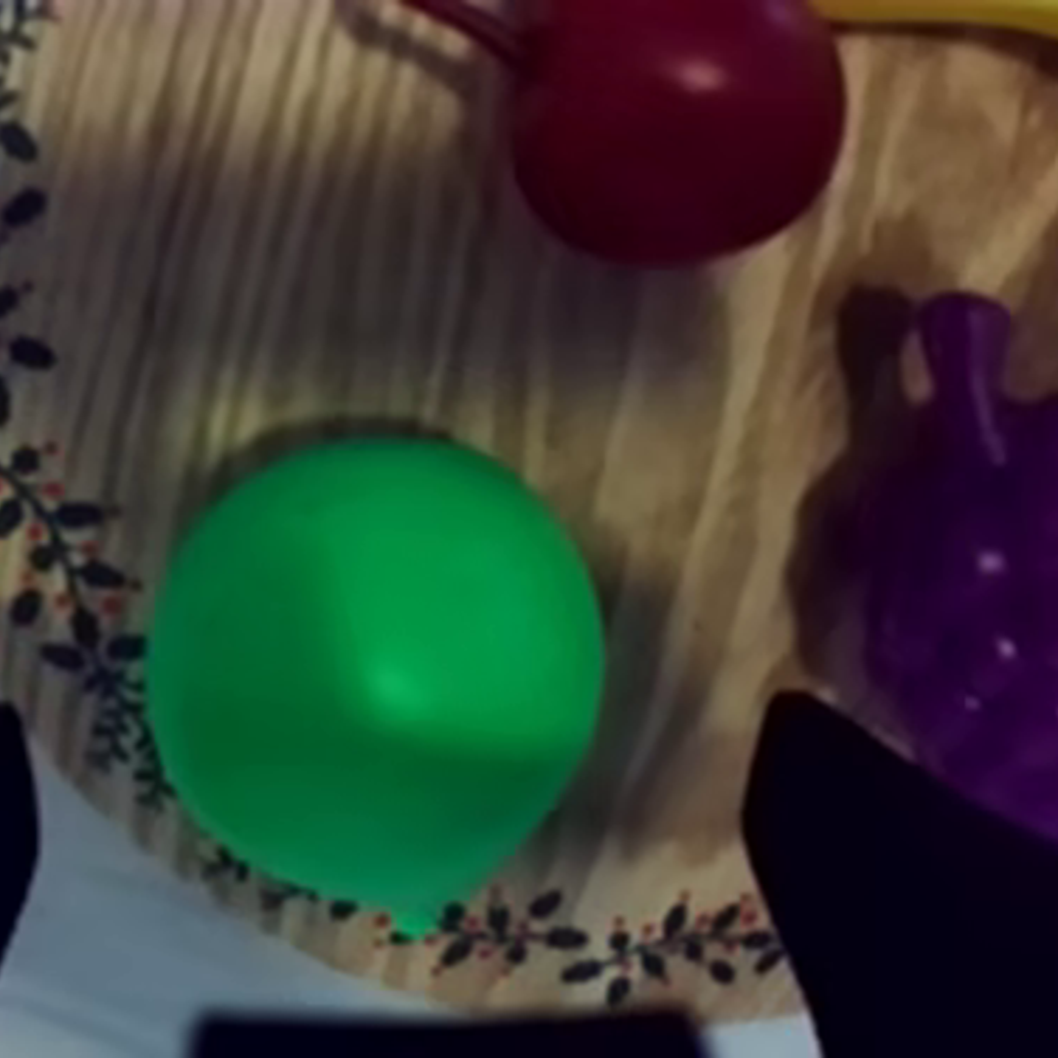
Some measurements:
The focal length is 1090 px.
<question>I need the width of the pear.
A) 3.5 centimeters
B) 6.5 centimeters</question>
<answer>B</answer>
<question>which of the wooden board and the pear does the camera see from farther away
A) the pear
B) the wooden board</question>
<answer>B</answer>
